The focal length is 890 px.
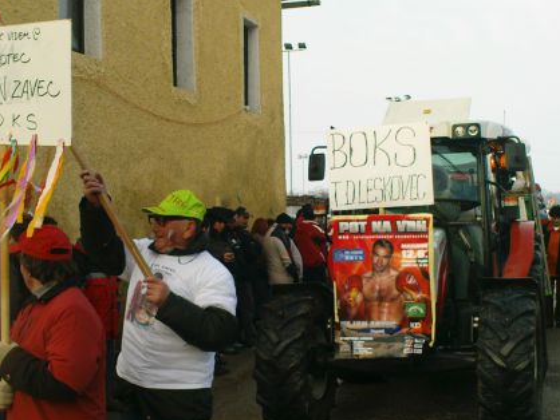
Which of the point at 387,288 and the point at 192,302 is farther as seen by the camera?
the point at 387,288

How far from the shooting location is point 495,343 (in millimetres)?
6327

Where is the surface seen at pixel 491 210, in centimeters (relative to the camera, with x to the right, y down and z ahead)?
(185, 1, 778)

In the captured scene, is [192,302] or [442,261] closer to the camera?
[192,302]

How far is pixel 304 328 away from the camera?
6.64 m

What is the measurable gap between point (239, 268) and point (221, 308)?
657cm

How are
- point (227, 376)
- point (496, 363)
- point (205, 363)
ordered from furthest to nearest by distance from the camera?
point (227, 376), point (496, 363), point (205, 363)

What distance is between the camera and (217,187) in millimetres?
12972

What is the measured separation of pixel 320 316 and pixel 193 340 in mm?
3381

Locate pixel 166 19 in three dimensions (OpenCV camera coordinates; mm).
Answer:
(-1426, -2403, 11368)

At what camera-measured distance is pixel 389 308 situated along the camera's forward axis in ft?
21.8

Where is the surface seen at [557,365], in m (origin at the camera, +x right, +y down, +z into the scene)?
(2.98, 1.67, 9.43)

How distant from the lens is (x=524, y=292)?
673 centimetres

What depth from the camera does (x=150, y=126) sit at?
35.4 feet

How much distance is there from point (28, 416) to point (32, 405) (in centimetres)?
5

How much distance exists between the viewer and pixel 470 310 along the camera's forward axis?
734 cm

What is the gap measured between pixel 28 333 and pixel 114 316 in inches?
138

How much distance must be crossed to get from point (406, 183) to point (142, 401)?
11.4ft

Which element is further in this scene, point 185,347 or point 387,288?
point 387,288

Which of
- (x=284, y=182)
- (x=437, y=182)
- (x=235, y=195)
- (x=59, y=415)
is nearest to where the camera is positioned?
(x=59, y=415)

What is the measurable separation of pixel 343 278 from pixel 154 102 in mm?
5005

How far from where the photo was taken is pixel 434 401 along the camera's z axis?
7.81 meters

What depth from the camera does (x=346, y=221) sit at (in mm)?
6761
